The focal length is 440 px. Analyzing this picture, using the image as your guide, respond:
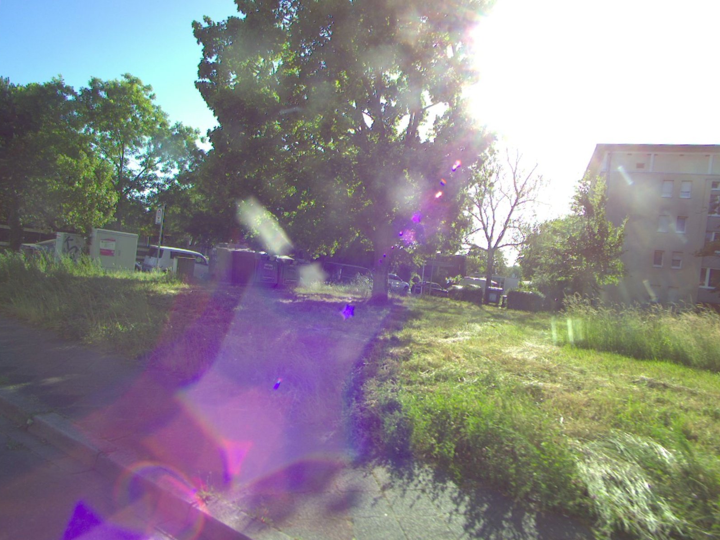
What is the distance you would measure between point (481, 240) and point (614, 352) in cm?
3158

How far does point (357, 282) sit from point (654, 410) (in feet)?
68.4

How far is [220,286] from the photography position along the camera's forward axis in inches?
688

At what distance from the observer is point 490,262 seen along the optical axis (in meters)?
37.9

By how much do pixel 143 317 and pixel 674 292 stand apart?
38931 millimetres

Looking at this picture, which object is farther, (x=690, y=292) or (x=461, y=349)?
(x=690, y=292)

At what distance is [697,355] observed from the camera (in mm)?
9302

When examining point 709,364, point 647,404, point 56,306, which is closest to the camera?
point 647,404

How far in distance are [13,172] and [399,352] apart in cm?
2657

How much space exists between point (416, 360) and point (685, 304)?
36.7m

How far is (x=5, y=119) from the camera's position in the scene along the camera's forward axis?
2350 centimetres

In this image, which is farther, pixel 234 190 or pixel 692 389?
pixel 234 190

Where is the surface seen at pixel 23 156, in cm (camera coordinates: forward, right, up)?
(2241, -1674, 541)

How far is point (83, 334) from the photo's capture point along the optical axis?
6390 millimetres

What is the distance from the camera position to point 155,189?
28748 mm

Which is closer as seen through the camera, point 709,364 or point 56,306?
point 56,306

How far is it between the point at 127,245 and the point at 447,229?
11458 mm

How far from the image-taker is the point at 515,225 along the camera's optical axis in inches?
1322

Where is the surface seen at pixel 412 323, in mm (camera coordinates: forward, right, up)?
(11868, 1415, -1393)

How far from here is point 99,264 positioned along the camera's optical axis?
49.6 feet

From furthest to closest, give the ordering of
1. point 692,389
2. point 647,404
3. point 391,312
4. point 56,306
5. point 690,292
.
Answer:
point 690,292
point 391,312
point 56,306
point 692,389
point 647,404

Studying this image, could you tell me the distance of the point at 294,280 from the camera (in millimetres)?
21790

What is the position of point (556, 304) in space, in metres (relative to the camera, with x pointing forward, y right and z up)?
(35.14, 15.64, -2.66)
